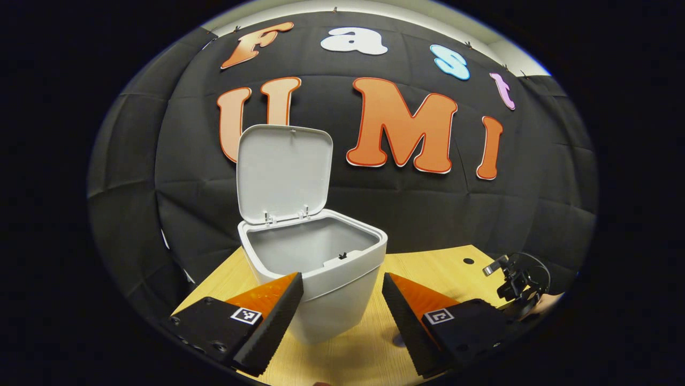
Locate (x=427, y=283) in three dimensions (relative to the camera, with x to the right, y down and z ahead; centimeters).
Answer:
(29.7, 34.2, 46.5)

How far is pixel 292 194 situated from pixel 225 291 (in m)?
0.438

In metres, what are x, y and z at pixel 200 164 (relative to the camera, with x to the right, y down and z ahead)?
(-0.548, -0.139, 0.486)

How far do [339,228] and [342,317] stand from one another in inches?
9.29

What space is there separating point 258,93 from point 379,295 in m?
0.845

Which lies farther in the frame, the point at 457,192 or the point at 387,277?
the point at 457,192

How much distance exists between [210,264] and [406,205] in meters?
0.959

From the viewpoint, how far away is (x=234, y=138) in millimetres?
477

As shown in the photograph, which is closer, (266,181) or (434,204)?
(266,181)

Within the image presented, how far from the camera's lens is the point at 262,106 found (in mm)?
443

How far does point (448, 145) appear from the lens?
0.483 m

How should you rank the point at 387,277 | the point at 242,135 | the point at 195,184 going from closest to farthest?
the point at 387,277 < the point at 242,135 < the point at 195,184

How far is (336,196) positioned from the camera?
54.9 centimetres

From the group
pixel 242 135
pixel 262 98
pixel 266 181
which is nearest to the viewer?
pixel 242 135

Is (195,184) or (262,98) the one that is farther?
(195,184)

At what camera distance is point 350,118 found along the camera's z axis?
0.462 m

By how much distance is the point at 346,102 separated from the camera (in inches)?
17.52

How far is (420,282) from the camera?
0.477m

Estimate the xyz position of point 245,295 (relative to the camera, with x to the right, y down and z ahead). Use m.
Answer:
(-0.069, 0.081, 0.089)

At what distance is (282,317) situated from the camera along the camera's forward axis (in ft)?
0.269

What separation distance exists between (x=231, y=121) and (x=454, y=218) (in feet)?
3.125

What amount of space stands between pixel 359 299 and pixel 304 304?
0.130 metres

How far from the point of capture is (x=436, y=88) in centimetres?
42.1
